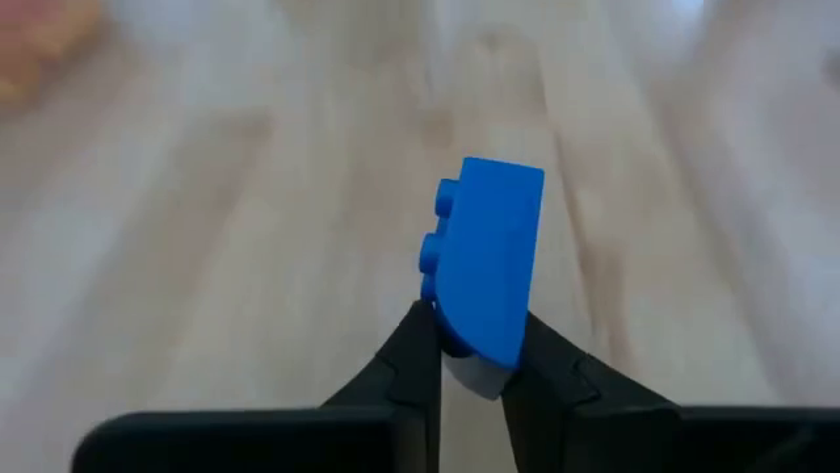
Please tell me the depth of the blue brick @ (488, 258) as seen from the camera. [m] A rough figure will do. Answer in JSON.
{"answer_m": 0.09}
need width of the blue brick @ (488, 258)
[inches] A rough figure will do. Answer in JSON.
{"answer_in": 1}
